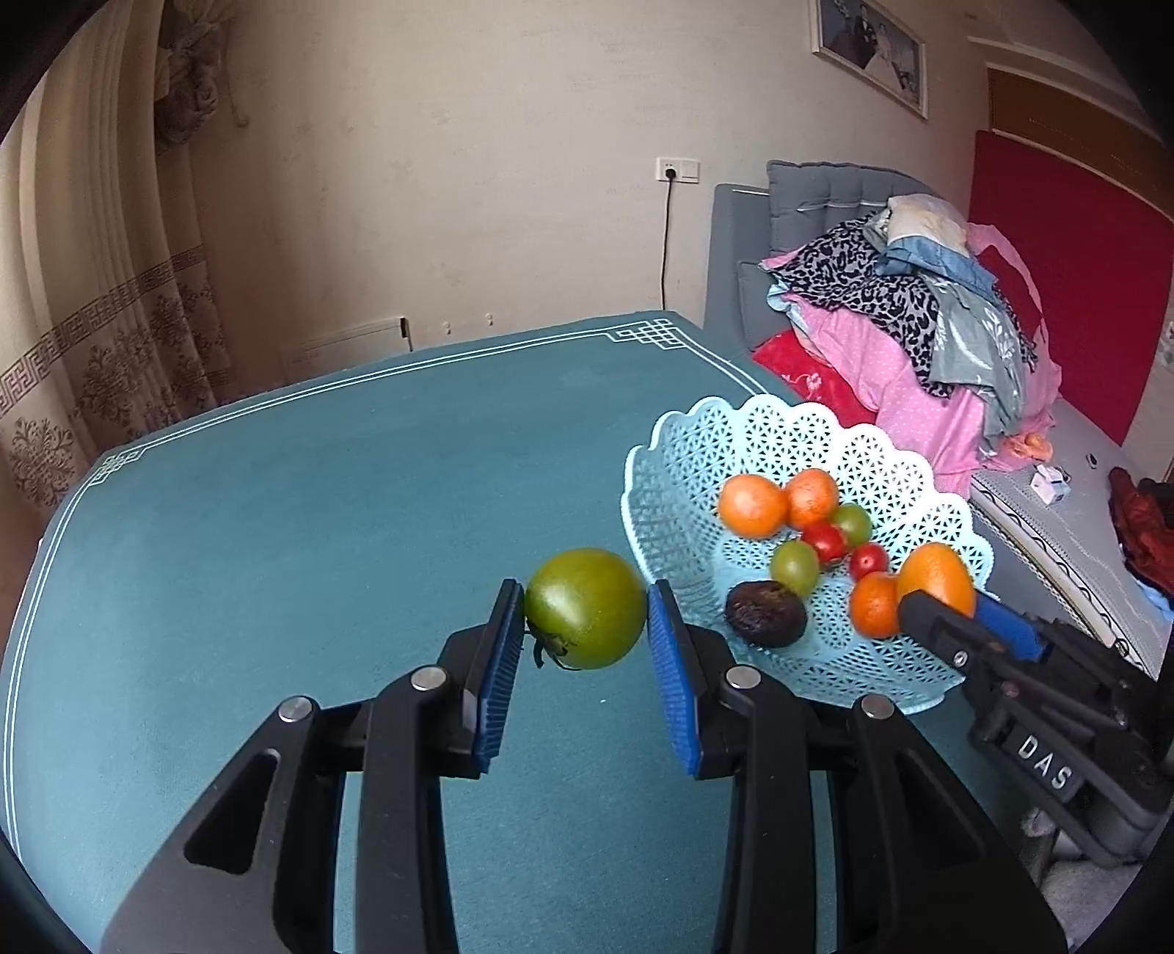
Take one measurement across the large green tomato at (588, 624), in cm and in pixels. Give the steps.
Real size ≈ 3.4 cm
Edge pixels: (578, 549), (594, 669)
Size in pixels = √((594 - 578)² + (669 - 549)²) = 121 px
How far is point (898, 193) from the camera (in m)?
1.375
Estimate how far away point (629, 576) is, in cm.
12.2
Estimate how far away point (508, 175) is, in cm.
112.7
